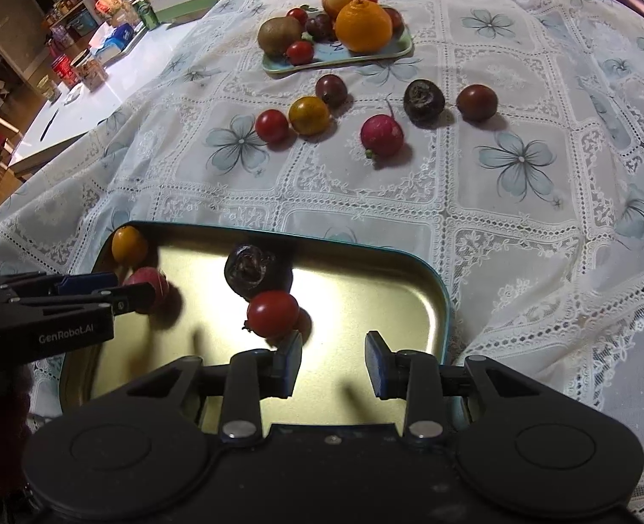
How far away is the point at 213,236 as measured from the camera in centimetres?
25.1

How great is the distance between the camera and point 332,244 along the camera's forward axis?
0.686 feet

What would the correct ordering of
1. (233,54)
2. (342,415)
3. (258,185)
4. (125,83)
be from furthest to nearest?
1. (125,83)
2. (233,54)
3. (258,185)
4. (342,415)

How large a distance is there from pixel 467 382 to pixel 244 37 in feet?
1.657

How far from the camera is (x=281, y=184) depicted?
0.273m

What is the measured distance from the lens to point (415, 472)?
1.77 inches

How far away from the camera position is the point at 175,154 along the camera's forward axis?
30.6cm

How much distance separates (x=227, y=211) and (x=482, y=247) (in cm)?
21.8

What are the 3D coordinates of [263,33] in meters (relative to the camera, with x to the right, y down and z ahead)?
(-0.078, -0.290, 0.326)

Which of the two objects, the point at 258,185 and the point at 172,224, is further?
the point at 258,185

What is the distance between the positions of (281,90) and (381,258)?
0.806ft

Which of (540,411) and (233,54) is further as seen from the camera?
(233,54)

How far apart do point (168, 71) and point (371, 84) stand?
403 millimetres

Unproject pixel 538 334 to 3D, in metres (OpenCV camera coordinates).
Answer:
(0.116, 0.039, 0.140)

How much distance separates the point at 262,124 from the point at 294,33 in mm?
163

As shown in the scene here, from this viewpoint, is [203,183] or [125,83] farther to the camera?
[125,83]

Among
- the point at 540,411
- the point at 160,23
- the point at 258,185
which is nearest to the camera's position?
the point at 540,411

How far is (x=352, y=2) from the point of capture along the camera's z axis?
275mm

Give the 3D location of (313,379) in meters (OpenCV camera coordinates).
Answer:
(-0.006, 0.081, 0.211)

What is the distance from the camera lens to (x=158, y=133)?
0.329 meters

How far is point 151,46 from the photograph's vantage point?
0.742 metres

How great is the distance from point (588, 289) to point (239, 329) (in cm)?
23.6

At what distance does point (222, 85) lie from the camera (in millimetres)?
338
